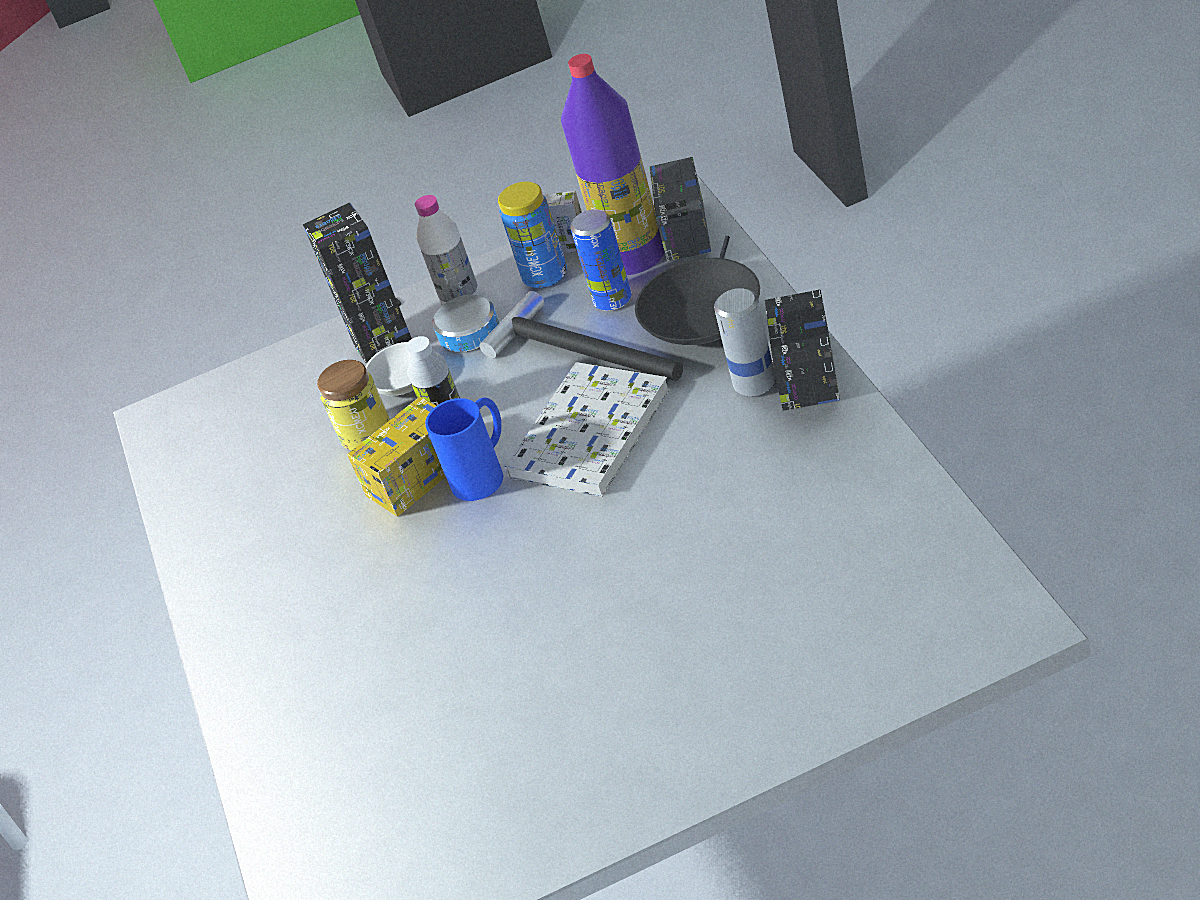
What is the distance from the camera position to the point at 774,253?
12.124 feet

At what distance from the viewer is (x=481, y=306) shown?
239.9 centimetres

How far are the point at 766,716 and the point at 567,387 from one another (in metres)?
0.583

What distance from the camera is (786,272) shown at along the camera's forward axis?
11.949ft

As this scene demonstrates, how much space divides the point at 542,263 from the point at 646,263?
140mm

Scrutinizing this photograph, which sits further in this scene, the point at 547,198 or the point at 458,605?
the point at 547,198

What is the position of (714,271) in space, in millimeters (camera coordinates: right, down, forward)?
(150, -233, 2357)

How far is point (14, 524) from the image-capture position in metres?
3.632

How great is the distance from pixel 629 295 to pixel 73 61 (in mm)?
3183

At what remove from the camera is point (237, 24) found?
4.740 meters

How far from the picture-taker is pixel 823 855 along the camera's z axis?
2647 mm

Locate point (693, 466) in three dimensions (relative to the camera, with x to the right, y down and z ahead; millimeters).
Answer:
(111, 20, 2137)

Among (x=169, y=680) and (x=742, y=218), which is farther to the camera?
(x=742, y=218)

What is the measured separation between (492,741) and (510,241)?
0.775 m

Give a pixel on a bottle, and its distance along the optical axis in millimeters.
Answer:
(610, 164), 2311 millimeters

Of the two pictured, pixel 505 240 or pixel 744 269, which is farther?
pixel 505 240

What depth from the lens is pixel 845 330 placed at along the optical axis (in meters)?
3.473

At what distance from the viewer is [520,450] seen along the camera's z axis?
2.197m
